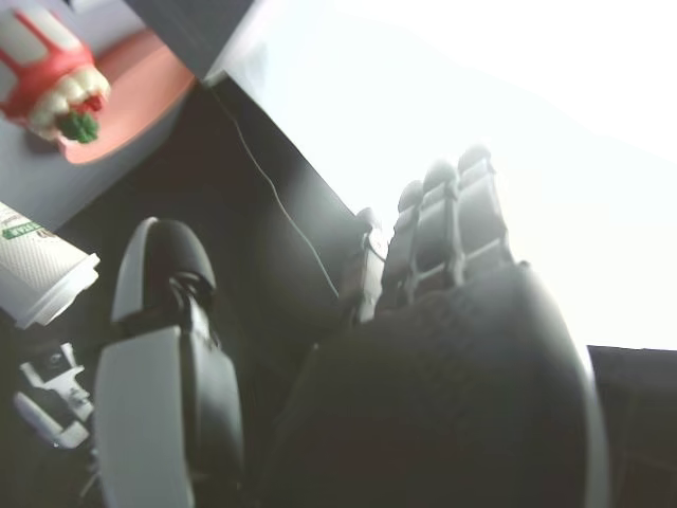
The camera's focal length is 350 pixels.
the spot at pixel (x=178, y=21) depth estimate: 14.7 centimeters
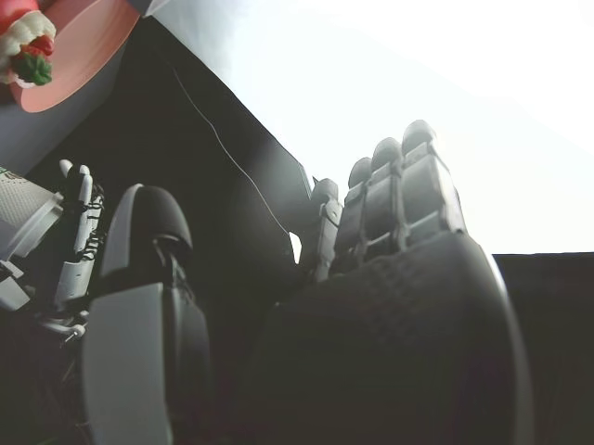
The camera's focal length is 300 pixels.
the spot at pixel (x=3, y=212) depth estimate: 30.5 centimeters
